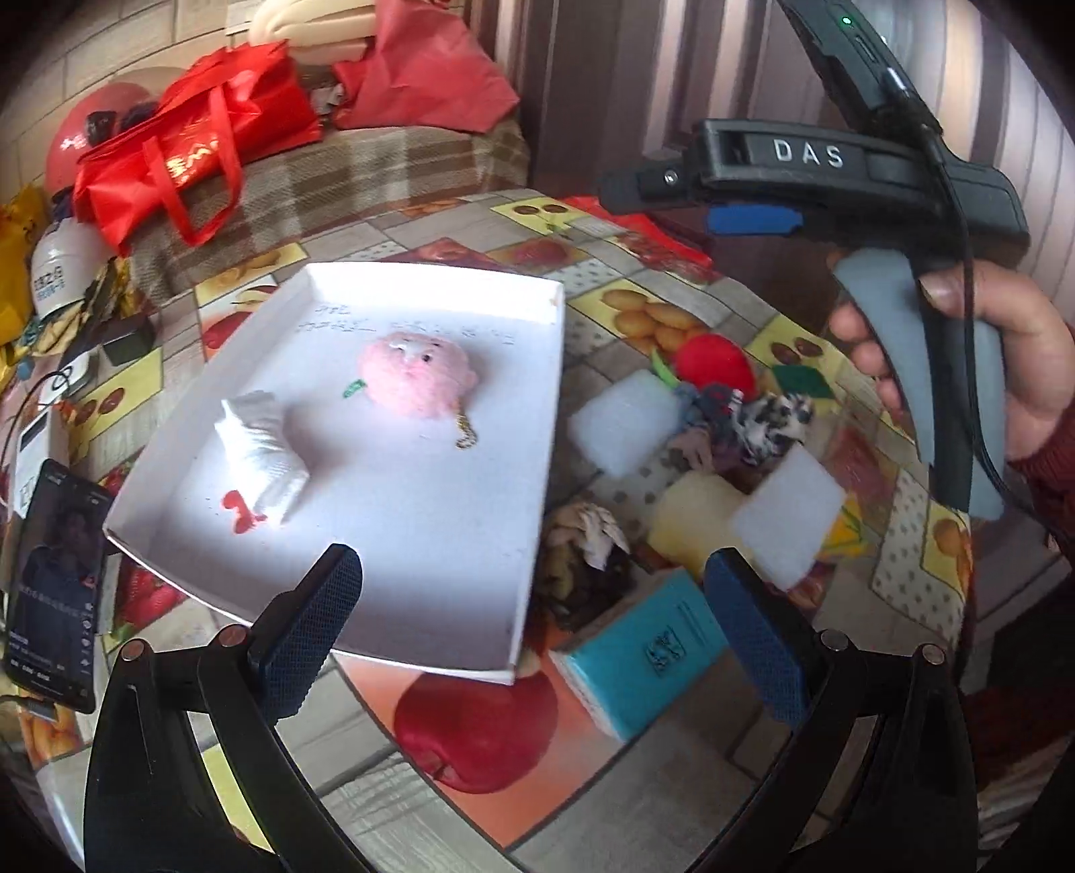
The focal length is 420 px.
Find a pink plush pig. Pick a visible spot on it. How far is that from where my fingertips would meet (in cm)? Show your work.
Where the fingertips would meet: at (530, 547), depth: about 13.1 cm
Pink plush pig: at (416, 375), depth: about 24.2 cm
Ahead = object depth - fingertip depth = 24.2 - 13.1 = 11.1 cm
Right of the fingertips: about -6.9 cm
Down from the fingertips: about -7.3 cm
Straight-line distance = sqrt(ahead^2 + right^2 + down^2) = sqrt(11.1^2 + (-6.9)^2 + (-7.3)^2) = 15.0 cm
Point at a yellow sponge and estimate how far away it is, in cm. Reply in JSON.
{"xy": [699, 524], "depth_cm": 20.8}
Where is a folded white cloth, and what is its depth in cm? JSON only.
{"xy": [262, 450], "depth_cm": 20.1}
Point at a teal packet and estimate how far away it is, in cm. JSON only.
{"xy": [645, 658], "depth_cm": 15.4}
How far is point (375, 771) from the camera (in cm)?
13.2
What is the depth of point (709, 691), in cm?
17.1
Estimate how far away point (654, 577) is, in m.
0.188
